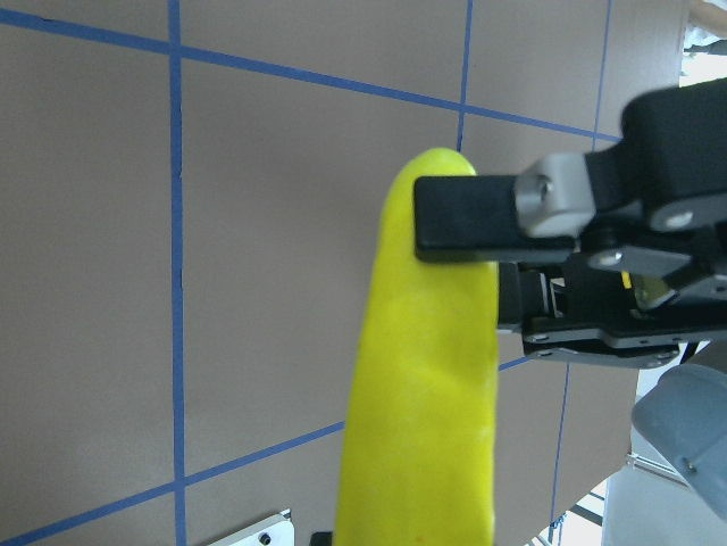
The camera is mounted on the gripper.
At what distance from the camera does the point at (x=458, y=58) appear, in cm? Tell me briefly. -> 68.5 cm, roughly.
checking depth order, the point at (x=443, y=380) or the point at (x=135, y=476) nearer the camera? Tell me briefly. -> The point at (x=443, y=380), I think.
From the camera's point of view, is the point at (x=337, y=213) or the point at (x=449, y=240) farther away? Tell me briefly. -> The point at (x=337, y=213), I'd say.
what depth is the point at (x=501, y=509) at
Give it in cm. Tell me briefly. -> Its depth is about 96.3 cm.
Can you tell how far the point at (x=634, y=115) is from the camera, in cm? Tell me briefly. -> It's about 11.4 cm away.
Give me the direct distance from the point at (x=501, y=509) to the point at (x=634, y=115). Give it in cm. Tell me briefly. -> Around 98.5 cm, point to point.
